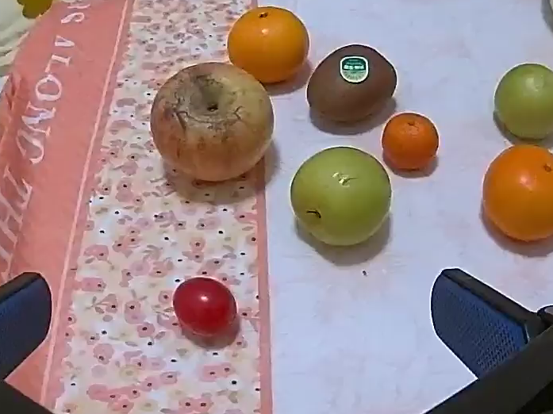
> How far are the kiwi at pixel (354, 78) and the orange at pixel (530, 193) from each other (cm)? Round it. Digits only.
13
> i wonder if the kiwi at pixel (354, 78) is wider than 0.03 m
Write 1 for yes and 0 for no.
1
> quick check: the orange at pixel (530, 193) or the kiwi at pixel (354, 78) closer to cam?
orange
